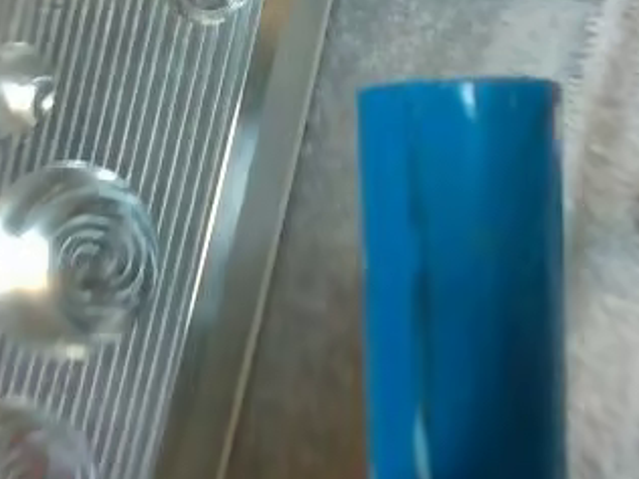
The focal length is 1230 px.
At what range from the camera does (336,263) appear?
0.294m

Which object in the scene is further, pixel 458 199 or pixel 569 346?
pixel 569 346

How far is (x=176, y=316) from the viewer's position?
0.248m

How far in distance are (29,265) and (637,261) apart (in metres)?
0.133

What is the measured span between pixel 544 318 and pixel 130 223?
0.568 feet

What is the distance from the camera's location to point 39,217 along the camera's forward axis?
0.832ft

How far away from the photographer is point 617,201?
0.917 ft

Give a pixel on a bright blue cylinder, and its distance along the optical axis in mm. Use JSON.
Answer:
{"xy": [460, 378], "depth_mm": 83}

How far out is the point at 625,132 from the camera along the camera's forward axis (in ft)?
0.918

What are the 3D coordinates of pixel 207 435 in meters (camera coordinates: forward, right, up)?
(0.263, -0.024, -0.042)

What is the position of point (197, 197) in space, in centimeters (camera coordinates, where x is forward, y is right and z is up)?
(24.7, -2.4, 0.8)

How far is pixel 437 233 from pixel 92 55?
0.599 ft

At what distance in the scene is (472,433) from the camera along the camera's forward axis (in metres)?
0.084

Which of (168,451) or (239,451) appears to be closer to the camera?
(168,451)

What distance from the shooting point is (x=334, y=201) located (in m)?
0.295

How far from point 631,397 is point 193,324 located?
0.103 metres

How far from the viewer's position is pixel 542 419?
8.6cm

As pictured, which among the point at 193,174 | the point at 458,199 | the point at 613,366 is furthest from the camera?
the point at 613,366
